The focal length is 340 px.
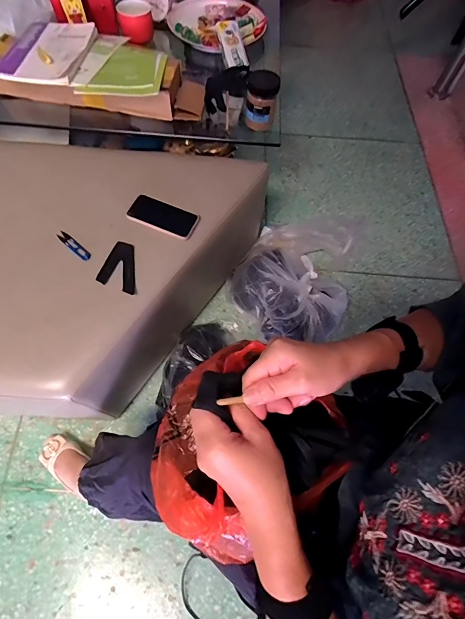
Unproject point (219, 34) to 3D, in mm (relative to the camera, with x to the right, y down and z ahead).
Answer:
(-36, -795, 972)

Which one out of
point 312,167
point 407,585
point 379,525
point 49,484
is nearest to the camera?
point 407,585

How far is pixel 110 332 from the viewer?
0.676 m

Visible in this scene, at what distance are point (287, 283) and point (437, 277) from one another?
646 mm

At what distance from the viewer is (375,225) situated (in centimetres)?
140.2

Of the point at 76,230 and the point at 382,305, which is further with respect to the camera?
the point at 382,305

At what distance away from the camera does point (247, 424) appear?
311 millimetres

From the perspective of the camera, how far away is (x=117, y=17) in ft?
3.334

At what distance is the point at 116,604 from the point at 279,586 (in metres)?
0.719

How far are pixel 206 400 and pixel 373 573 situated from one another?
20.2 cm

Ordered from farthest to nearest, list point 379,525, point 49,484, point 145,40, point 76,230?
point 145,40, point 49,484, point 76,230, point 379,525

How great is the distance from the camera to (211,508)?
0.338m

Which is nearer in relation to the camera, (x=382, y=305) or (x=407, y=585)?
(x=407, y=585)

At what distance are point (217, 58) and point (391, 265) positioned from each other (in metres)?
0.919

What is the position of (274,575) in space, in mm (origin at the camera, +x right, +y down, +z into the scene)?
(35, 222, 281)

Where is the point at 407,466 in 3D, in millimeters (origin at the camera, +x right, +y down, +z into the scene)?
(162, 145, 312)

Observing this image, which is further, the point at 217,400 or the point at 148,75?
the point at 148,75

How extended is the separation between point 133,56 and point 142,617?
53.51 inches

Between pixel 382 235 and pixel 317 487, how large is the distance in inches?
48.50

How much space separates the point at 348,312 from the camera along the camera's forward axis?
3.737 ft

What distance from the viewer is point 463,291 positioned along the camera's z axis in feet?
1.290

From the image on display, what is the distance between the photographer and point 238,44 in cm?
95.5

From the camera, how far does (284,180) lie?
149.1 cm
